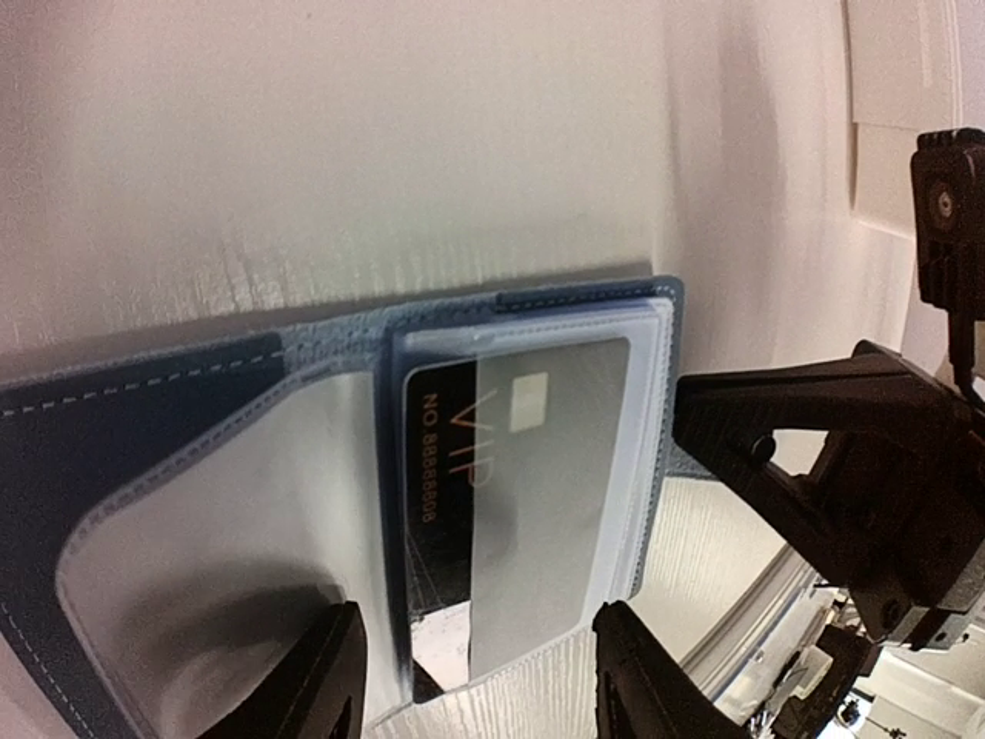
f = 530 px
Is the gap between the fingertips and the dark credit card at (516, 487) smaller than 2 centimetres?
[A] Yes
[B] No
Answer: [B]
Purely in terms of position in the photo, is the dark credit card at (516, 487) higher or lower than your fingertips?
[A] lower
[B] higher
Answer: [B]
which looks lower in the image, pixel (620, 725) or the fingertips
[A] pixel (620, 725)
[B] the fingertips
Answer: [A]
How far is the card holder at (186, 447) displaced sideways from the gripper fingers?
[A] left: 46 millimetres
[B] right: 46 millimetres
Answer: [A]
